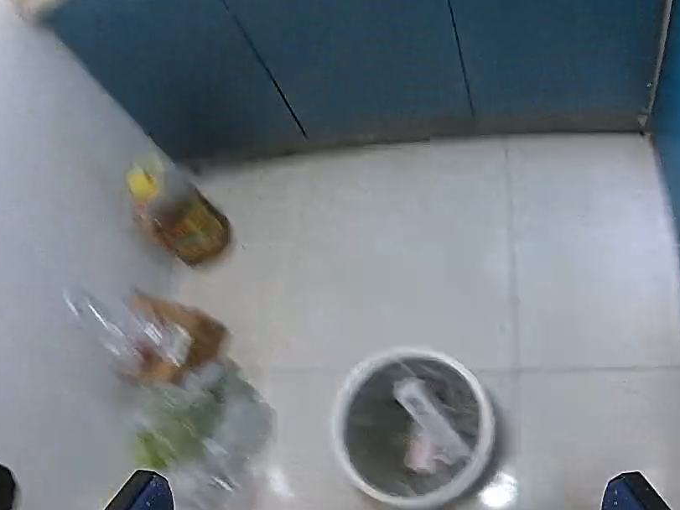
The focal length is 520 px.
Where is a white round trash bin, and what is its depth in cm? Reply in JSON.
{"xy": [415, 426], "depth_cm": 98.8}
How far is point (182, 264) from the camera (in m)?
1.341
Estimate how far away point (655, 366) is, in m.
0.948
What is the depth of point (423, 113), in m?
1.117
